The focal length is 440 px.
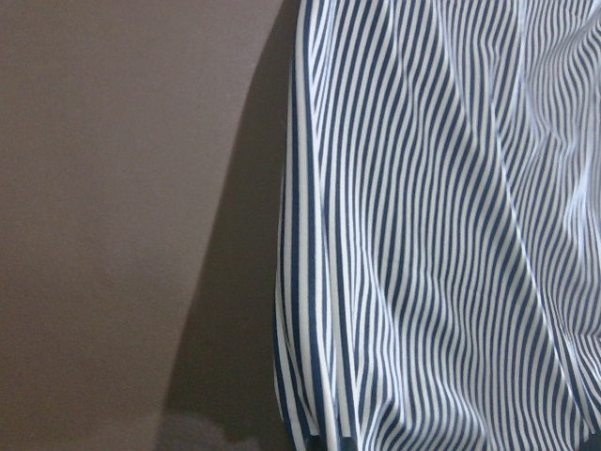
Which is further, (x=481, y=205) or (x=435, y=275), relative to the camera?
(x=481, y=205)

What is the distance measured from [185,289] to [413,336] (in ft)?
0.394

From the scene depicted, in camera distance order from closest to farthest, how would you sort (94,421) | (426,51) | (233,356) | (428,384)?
(94,421) < (233,356) < (428,384) < (426,51)

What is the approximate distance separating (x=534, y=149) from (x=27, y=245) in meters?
0.298

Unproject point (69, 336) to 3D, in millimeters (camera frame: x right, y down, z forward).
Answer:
(-82, 38, 154)

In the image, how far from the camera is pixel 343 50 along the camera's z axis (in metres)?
0.227

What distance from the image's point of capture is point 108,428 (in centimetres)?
15.7

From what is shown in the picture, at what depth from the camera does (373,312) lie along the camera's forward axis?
212mm

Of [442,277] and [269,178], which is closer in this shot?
[269,178]

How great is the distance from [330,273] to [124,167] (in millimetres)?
95

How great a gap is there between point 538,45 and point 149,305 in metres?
0.323

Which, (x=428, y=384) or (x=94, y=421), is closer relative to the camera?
(x=94, y=421)

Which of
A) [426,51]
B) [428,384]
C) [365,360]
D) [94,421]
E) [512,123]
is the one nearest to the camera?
[94,421]

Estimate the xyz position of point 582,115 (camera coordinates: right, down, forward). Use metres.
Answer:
(0.219, -0.088, 0.337)

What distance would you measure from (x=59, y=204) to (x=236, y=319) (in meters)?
0.081

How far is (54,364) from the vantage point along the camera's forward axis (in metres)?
0.151

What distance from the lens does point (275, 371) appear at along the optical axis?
173 mm

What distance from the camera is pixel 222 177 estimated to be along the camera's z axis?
189 millimetres

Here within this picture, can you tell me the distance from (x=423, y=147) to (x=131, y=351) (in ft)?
0.591

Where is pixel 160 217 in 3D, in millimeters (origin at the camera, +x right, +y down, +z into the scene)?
(-56, -4, 174)

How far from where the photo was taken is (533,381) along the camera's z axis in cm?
26.4

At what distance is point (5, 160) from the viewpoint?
15.0 cm

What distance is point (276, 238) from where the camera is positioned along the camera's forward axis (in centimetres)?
19.8
